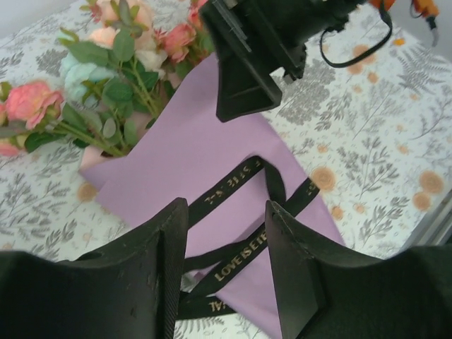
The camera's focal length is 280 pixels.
Using the ribbon at pixel column 244, row 250 as the anchor, which vertical direction in the image is the paper at pixel column 205, row 155? Answer up or down.
Answer:
up
Looking at this shot, is the paper at pixel column 205, row 155 on the right side of the fingertips? (Y/N)
Answer:
N
Which way along the left-right axis of the frame is the hand from the ribbon at pixel column 244, row 250?
Answer:
left
If the gripper travels 26 centimetres the way it's pointing, do its fingertips stop short of the point level with the paper at pixel column 205, row 155? (Y/N)
Answer:
N
